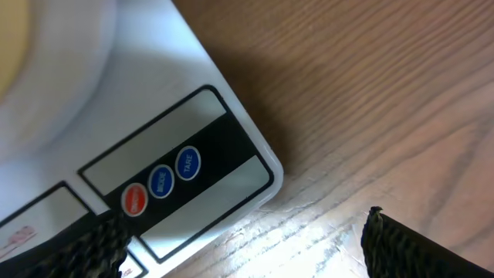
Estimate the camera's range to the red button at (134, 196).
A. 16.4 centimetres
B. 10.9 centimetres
B
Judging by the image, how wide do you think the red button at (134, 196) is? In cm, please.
1.1 centimetres.
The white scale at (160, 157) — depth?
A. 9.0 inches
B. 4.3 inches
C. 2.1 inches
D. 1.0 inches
B
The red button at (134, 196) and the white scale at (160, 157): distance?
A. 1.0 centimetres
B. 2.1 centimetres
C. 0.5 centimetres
B
